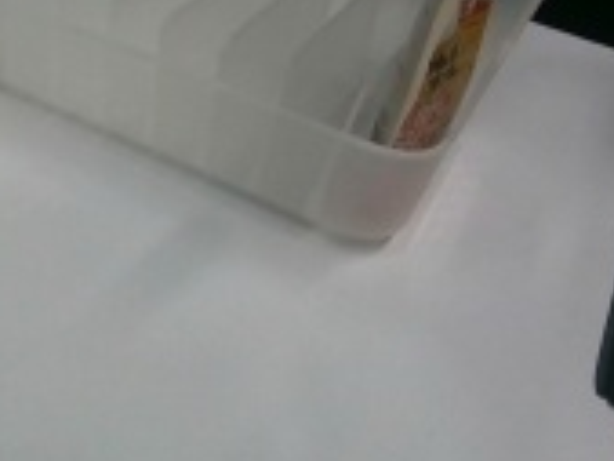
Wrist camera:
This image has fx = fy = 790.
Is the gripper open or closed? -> It can't be told from this photo, since not enough of the gripper is in view.
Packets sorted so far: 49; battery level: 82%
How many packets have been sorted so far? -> 49 packets
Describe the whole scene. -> A translucent plastic container with dividers sits on a white surface, with a flat item patterned in brown, yellow and red standing in one end. A dark object pokes in at the right edge, and the top right corner is dark. The picture is rather blurry.
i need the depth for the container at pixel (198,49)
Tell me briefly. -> The container at pixel (198,49) is at a depth of 302 millimetres.
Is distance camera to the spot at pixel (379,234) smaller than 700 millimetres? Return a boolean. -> true
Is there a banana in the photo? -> No, there is no banana in view.
